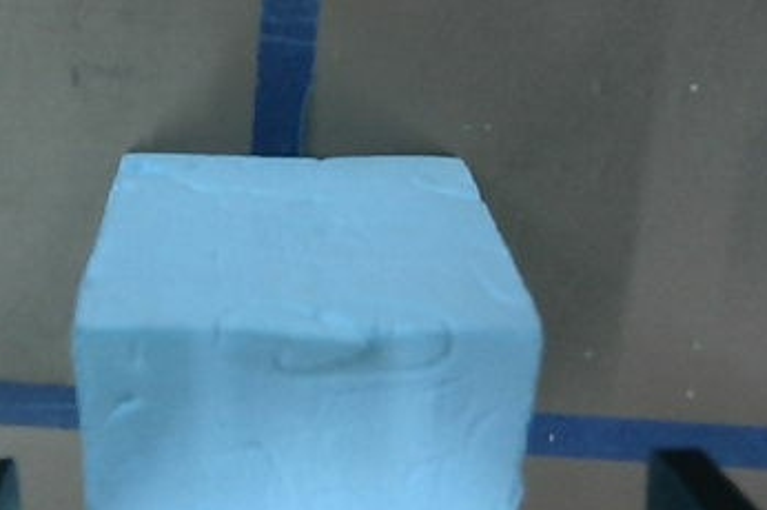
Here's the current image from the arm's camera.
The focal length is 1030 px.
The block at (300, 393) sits 3.5 cm from the gripper's fingertips.
